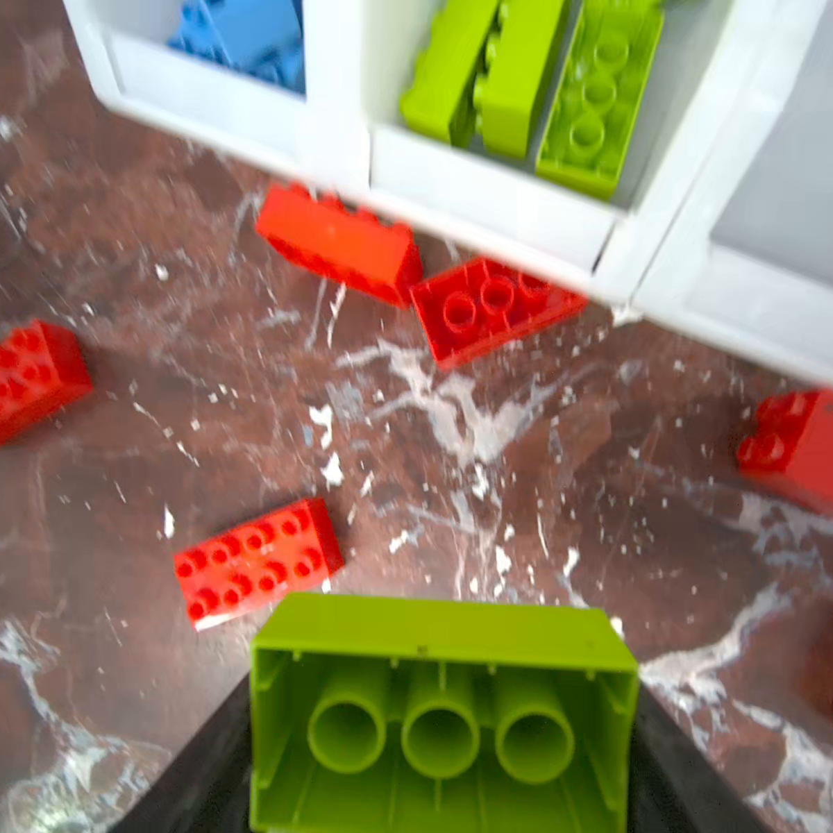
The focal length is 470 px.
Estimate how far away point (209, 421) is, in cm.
22.2
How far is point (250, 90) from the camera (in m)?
0.179
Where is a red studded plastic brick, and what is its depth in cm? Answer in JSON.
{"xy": [484, 305], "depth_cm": 18.5}
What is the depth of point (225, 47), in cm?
18.0
